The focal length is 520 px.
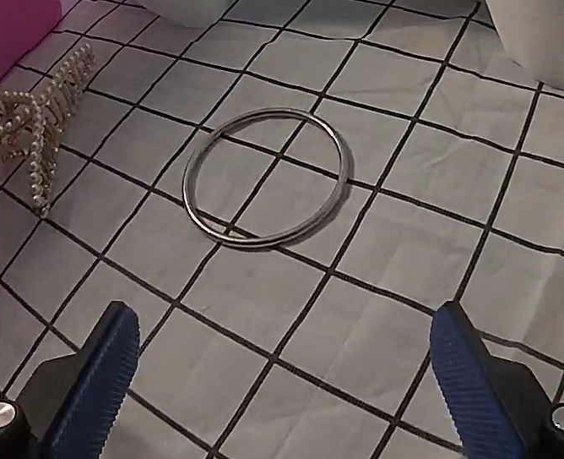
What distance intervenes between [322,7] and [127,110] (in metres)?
0.119

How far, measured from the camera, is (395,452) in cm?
14.1

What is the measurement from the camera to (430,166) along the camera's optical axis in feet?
0.629

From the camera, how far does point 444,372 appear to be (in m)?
0.107

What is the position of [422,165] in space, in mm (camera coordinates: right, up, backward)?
(54, 24, -192)

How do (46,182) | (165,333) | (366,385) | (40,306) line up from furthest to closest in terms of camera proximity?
(46,182) → (40,306) → (165,333) → (366,385)

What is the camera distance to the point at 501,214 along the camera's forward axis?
0.173m

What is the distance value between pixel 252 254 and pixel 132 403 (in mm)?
69

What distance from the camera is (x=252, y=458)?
150mm

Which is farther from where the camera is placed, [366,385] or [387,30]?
[387,30]

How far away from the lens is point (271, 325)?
174 millimetres

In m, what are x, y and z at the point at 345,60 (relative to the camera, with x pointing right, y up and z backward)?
(0.030, 0.079, -0.236)

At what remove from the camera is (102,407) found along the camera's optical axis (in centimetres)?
9.1

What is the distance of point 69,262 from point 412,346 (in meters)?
0.145

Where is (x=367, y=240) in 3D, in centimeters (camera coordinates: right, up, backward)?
(3.0, -0.4, -18.2)

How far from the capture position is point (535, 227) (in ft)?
0.545

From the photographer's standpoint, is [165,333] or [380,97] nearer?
[165,333]

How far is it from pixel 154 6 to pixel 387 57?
16.0 centimetres

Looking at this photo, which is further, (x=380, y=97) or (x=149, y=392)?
(x=380, y=97)

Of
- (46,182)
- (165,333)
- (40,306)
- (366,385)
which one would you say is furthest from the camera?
(46,182)

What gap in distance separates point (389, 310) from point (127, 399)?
0.311 feet

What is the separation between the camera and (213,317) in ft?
0.594
